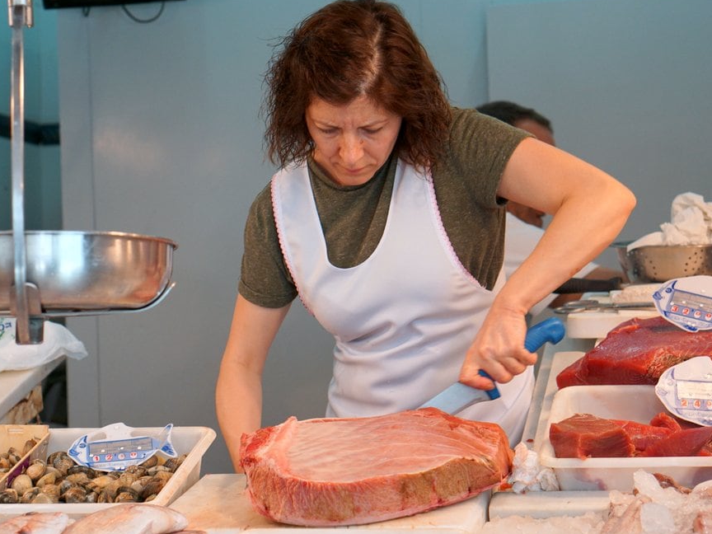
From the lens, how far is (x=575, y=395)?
1.72 metres

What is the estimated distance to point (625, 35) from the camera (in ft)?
13.7

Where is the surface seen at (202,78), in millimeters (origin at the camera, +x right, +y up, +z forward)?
(-792, 971, 4563)

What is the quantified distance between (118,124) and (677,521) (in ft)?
13.3

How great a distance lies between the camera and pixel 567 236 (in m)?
1.73

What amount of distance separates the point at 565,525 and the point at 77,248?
73 cm

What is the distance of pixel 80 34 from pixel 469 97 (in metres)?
2.06

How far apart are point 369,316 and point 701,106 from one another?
280cm

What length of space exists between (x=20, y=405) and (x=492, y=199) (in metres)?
1.56

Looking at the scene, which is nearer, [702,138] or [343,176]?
[343,176]

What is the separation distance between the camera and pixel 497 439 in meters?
1.43

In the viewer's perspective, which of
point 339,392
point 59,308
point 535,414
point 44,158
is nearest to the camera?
point 59,308

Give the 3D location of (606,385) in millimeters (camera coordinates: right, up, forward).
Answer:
(497, -234, 1775)

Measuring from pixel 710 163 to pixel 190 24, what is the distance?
2.64m

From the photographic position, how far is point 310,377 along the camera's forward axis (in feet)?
14.8

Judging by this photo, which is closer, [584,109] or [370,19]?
[370,19]

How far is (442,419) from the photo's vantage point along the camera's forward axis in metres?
1.53

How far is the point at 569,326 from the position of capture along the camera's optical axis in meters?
2.43

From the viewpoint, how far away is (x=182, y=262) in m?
4.64

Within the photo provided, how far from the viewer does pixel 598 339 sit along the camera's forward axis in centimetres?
239

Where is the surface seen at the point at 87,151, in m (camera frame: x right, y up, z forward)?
(-1.42, 0.61, 4.66)

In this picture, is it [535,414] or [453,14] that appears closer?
[535,414]

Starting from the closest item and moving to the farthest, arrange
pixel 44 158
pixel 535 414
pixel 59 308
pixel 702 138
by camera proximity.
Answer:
pixel 59 308 < pixel 535 414 < pixel 702 138 < pixel 44 158
